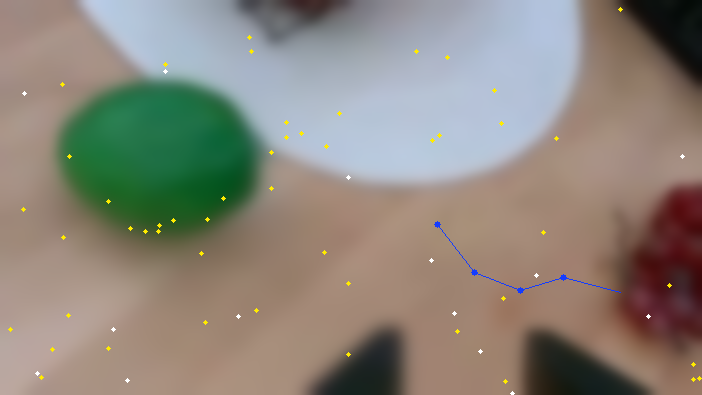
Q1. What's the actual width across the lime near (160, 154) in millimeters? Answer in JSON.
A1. {"result_mm": 83}

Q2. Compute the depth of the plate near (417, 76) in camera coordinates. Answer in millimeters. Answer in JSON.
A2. {"result_mm": 411}

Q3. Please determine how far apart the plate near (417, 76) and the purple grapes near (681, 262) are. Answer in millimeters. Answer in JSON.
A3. {"result_mm": 199}

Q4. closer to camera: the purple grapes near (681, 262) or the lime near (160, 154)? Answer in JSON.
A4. {"result": "lime"}

